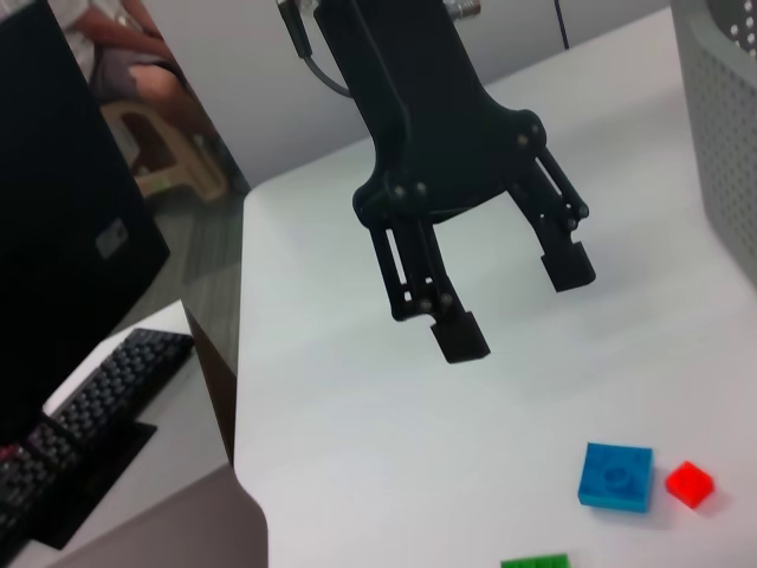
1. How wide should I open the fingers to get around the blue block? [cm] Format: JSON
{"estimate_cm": 3.3}
